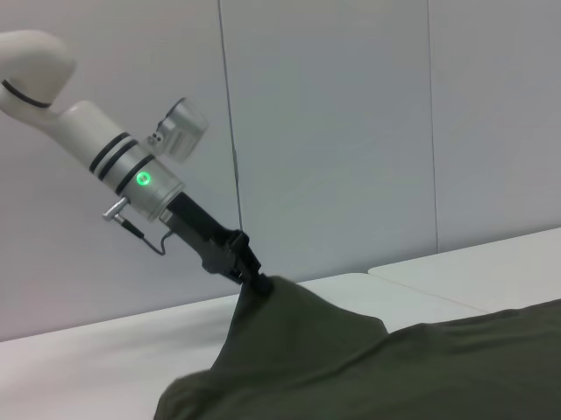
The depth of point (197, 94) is 79 cm.
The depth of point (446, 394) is 44 cm.
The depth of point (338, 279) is 87 cm.
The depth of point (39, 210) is 72 cm.
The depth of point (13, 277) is 71 cm.
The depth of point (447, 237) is 102 cm.
